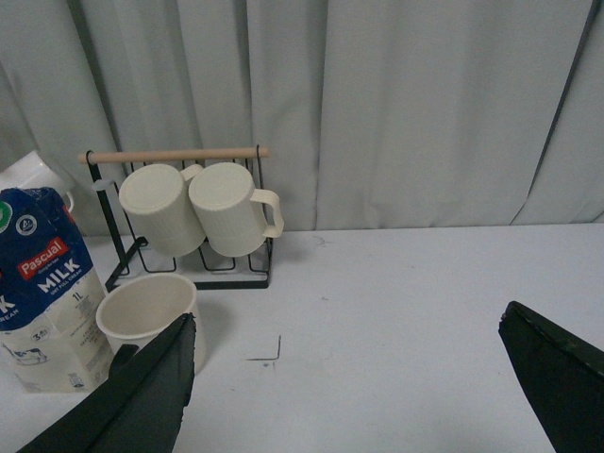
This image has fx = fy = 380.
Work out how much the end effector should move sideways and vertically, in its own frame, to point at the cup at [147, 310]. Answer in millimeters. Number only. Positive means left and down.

[180, 215]

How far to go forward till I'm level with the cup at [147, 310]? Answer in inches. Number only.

9.4

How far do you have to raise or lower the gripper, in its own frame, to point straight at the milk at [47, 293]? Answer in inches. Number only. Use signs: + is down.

5.2

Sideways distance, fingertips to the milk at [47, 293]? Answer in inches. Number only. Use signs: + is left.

8.8

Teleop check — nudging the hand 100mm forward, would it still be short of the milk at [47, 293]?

yes

